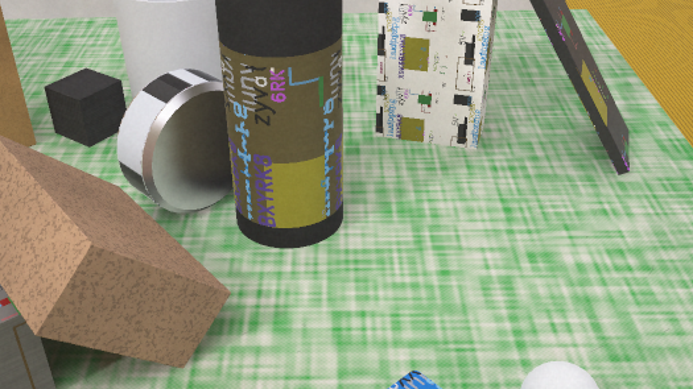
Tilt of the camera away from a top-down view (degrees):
56°
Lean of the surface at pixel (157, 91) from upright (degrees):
68°
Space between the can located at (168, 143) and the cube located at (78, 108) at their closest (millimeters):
92 millimetres
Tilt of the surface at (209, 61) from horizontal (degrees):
89°
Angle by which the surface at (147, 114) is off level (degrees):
42°
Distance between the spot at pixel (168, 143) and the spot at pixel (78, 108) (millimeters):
133 millimetres
